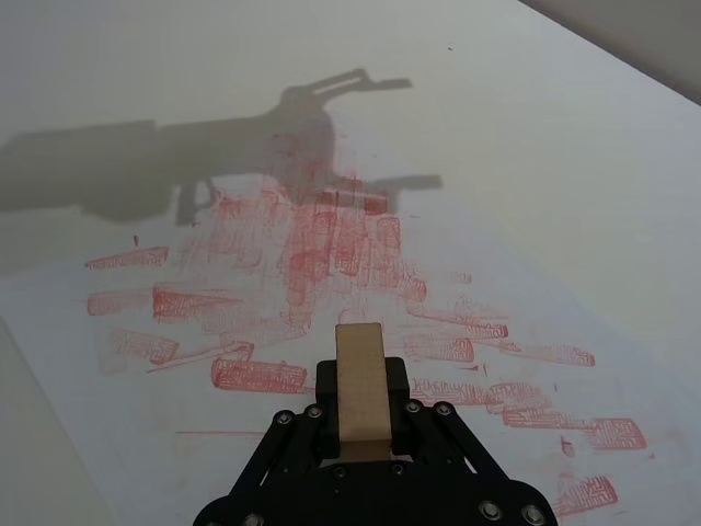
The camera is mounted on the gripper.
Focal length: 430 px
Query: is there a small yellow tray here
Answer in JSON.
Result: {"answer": false}
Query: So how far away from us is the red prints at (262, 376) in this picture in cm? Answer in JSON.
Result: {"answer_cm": 18.6}
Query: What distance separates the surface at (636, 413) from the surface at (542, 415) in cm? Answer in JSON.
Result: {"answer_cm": 3.9}
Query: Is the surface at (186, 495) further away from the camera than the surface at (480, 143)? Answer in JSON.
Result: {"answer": false}
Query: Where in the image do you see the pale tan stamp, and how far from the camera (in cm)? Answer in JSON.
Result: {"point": [359, 364], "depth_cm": 15.2}
